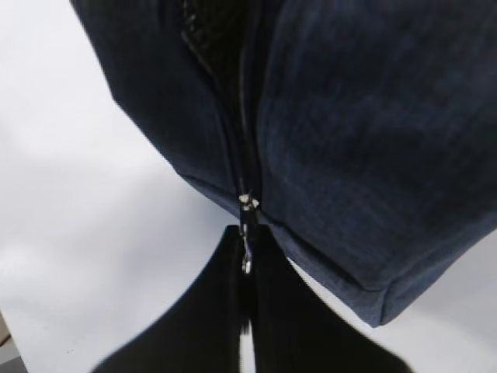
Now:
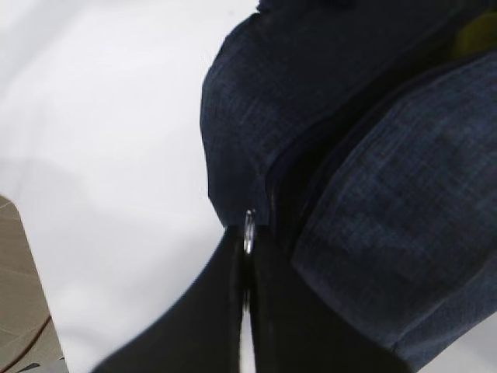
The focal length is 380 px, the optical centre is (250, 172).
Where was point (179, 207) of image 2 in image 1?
[130, 149]
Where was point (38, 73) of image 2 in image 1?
out of view
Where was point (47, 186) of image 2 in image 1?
out of view
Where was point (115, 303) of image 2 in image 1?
[65, 267]
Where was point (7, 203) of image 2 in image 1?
out of view
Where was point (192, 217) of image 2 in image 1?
[146, 160]
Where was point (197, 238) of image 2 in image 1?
[155, 183]
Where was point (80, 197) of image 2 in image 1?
[11, 151]
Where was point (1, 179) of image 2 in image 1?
out of view
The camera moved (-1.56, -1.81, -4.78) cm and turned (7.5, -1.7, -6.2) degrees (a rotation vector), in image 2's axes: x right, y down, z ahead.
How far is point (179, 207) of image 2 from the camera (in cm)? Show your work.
Match in image 1: (130, 149)
Lens distortion: small
Without the rotation = (130, 149) rotated by (-7.5, 1.7, 6.2) degrees = (143, 187)
Shift in x = 143 - 179 = -36 px
Pixels from centre = 143 - 250 = -107 px
Depth = (focal length × move right - pixels from centre × move ahead) / shift = (380 × (-1.56) - (-107) × (-4.78)) / (-36) = (-592.8 - 511.46) / (-36) = -1104.26 / (-36) = 30.7 cm
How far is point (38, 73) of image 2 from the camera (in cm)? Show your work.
Match in image 1: out of view, so can't triangulate
Estimated depth ≈ 39.9 cm
